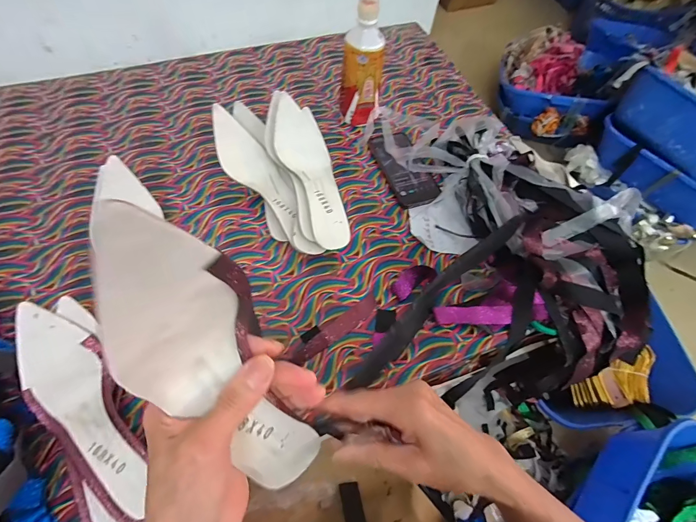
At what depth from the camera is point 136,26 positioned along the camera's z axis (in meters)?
0.668

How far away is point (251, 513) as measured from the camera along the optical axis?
1.382ft

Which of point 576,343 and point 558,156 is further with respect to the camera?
point 558,156

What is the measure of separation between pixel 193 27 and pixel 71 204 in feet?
1.557

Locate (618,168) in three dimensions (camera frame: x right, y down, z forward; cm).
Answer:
(108.9, -37.0, 135.0)

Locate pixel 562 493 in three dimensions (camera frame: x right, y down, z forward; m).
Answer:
(0.634, 0.686, 0.990)

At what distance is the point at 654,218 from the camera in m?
1.334

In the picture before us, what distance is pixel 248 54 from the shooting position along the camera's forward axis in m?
0.736

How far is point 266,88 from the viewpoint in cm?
69.3

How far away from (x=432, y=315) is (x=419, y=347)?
49mm

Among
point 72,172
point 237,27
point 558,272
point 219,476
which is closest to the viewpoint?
point 219,476

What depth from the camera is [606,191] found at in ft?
4.629

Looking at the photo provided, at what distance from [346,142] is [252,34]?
415 mm

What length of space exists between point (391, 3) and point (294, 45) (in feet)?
0.916

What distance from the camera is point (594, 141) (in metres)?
1.511

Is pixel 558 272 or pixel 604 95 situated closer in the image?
pixel 558 272

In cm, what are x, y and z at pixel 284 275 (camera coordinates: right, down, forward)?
(-8.9, 2.0, 47.5)

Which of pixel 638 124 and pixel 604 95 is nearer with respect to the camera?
pixel 638 124

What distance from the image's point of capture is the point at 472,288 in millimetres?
492

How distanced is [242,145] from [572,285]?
50.6cm

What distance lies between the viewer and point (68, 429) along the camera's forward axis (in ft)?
1.136

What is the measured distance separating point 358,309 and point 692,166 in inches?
56.92

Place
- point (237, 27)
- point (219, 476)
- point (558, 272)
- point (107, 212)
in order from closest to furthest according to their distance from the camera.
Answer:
point (107, 212) → point (219, 476) → point (558, 272) → point (237, 27)
